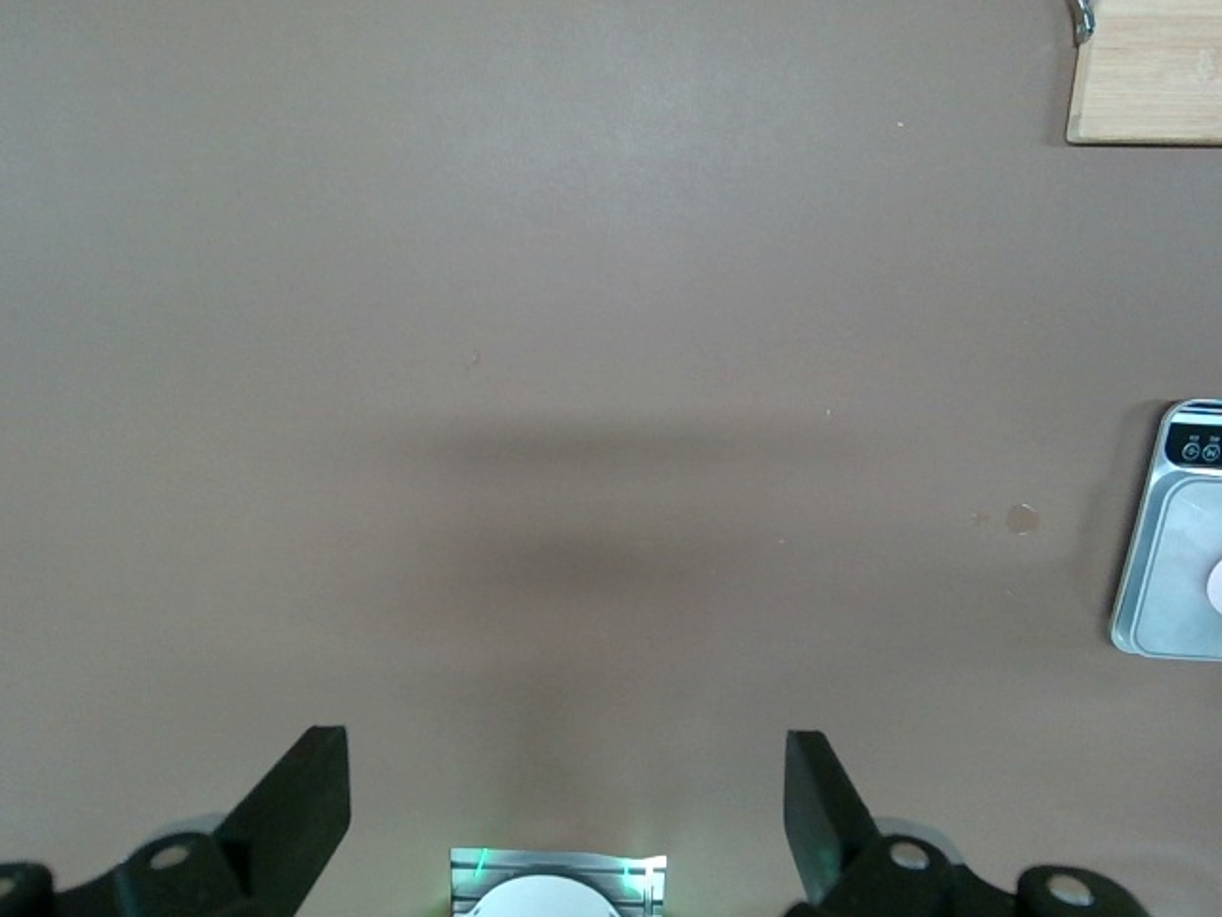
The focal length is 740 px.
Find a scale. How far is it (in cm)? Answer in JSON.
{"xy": [1169, 600], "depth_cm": 55.0}
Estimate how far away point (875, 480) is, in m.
0.564
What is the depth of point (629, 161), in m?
0.506
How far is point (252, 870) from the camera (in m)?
0.113
